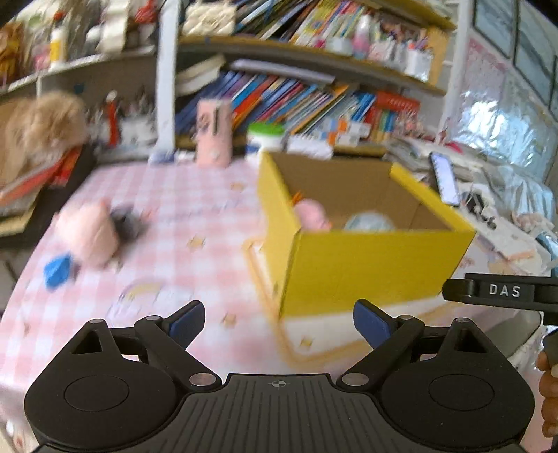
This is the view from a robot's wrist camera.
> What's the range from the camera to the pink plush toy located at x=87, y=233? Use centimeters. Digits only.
25.4
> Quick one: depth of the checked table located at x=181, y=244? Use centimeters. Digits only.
35.9
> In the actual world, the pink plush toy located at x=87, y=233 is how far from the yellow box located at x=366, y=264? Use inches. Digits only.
12.6
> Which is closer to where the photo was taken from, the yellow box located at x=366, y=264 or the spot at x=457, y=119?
yellow box located at x=366, y=264
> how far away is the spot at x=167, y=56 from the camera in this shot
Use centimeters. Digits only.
46.1
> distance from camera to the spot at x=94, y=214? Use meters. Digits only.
0.263
